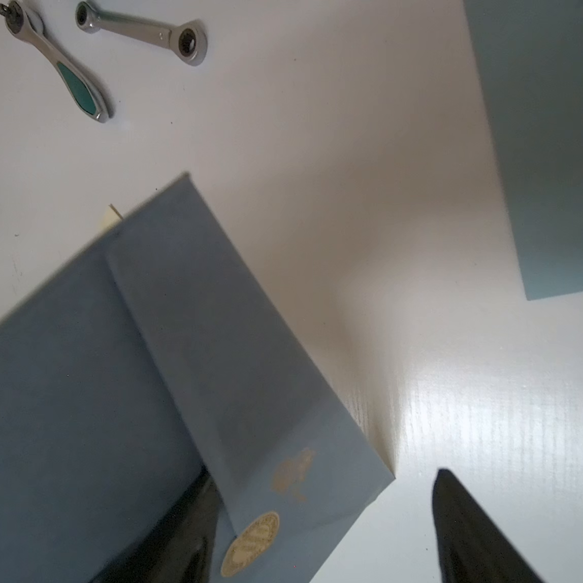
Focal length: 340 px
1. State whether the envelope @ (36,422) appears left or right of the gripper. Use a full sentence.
To reach the envelope @ (36,422), the hand has to go left.
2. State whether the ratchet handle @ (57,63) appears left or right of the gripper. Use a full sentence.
To reach the ratchet handle @ (57,63), the hand has to go left.
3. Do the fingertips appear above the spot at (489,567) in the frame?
Yes.
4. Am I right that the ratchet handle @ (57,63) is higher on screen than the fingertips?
Yes.
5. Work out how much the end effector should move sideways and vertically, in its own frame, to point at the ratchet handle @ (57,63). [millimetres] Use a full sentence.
It's 233 mm left and 127 mm up in the gripper's frame.
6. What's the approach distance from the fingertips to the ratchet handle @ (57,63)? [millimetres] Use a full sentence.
Ignoring sideways offset, the ratchet handle @ (57,63) is ahead of the fingertips along the tool axis by 288 mm.
